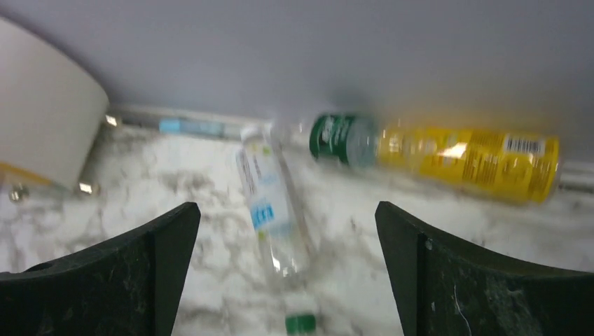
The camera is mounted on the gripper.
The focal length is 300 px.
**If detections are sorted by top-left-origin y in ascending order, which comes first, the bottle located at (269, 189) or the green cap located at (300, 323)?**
the bottle

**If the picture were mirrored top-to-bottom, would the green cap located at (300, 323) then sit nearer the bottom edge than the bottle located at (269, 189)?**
no

